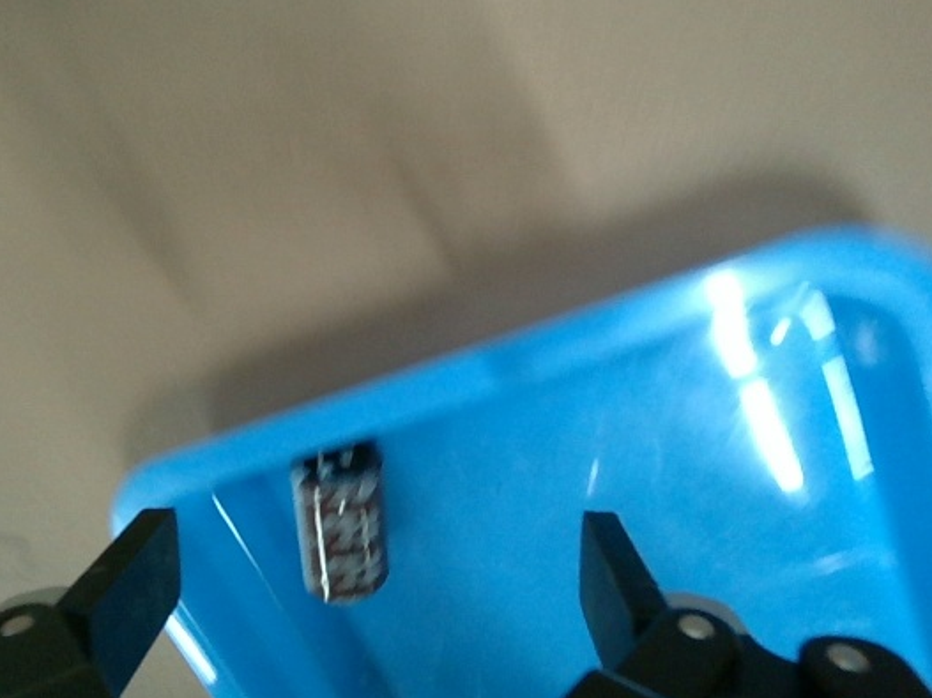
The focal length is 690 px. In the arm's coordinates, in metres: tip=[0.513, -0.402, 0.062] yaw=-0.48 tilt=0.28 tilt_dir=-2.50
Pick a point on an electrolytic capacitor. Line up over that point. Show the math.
Electrolytic capacitor: pixel (336, 485)
Spot straight below the gripper: (415, 413)
Error right in the image ≈ -0.023 m
Error up in the image ≈ -0.015 m
Image right, in the arm's axes = (cos(yaw), sin(yaw)) = (cos(-0.48), sin(-0.48)) = (0.887, -0.462)
Image up, in the arm's axes = (-sin(yaw), cos(yaw)) = (0.462, 0.887)
Move = error right × image right + error up × image up = -0.023 × (0.887, -0.462) + (-0.015) × (0.462, 0.887) = (-0.027, -0.003) m
Goal = tip + move = (0.513, -0.402) + (-0.027, -0.003) = (0.486, -0.405) m
Length of the move = √((-0.027)² + (-0.003)²) = 0.027 m
Already lined up (within 0.02 m)? 0.027 ≥ 0.02, so no
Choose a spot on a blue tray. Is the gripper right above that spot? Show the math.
Blue tray: pixel (773, 410)
Spot straight below the gripper: (415, 413)
Error right in the image ≈ 0.111 m
Error up in the image ≈ 0.007 m
Image right, in the arm's axes = (cos(yaw), sin(yaw)) = (cos(-0.48), sin(-0.48)) = (0.887, -0.462)
Image up, in the arm's axes = (-sin(yaw), cos(yaw)) = (0.462, 0.887)
Move = error right × image right + error up × image up = 0.111 × (0.887, -0.462) + 0.007 × (0.462, 0.887) = (0.102, -0.045) m
Goal = tip + move = (0.513, -0.402) + (0.102, -0.045) = (0.615, -0.447) m
Length of the move = √(0.102² + (-0.045)²) = 0.111 m
Lined up (within 0.02 m)? 0.111 ≥ 0.02, so no
